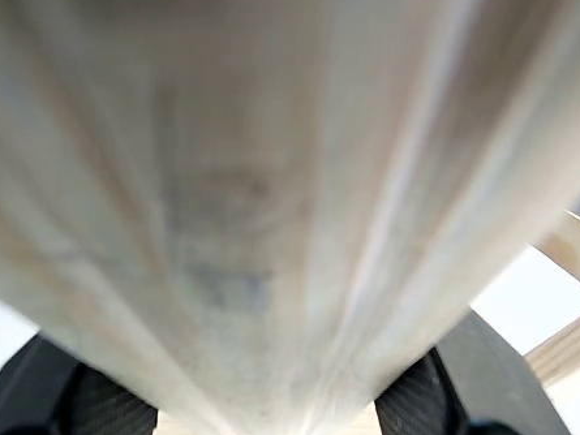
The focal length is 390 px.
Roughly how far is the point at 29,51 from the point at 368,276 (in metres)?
0.061

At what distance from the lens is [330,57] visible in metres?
0.067

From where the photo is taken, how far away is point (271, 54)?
0.211ft

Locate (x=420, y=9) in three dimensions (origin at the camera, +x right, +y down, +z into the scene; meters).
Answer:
(0.021, -0.034, 0.066)

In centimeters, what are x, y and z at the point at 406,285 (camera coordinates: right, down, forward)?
(1.9, 1.1, 6.6)

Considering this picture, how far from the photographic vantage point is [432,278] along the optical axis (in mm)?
65

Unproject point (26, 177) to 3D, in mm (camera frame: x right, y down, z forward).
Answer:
(-40, -6, 58)

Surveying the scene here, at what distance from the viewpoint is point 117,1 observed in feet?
0.205

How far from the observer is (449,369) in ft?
0.212

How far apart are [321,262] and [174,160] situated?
0.027 metres

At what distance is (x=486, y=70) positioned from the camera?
0.185 ft

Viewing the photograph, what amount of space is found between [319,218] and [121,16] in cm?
4.4

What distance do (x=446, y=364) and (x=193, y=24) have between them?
69 mm

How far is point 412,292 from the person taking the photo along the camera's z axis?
6.6cm

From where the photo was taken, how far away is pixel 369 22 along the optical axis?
67 mm

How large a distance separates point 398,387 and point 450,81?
0.177ft

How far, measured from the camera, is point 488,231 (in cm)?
6.3

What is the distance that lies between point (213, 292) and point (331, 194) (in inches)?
1.09
